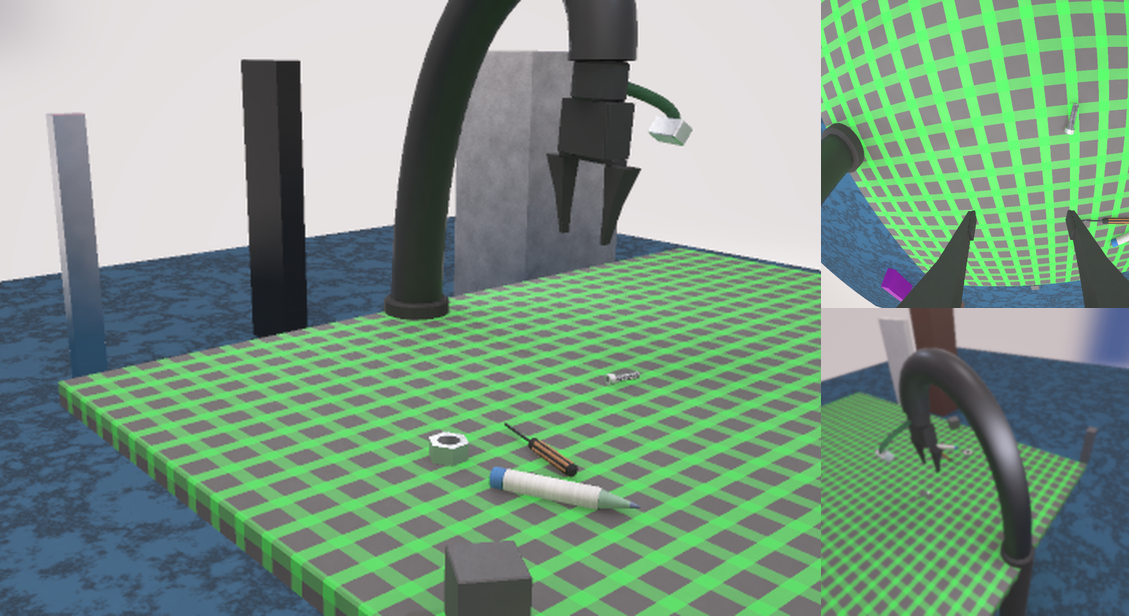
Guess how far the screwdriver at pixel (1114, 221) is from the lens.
0.320 m

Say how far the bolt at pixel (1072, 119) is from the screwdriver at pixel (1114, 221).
0.222 m

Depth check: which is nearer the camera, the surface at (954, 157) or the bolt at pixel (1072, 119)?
the bolt at pixel (1072, 119)

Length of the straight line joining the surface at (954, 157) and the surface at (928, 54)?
0.146 m

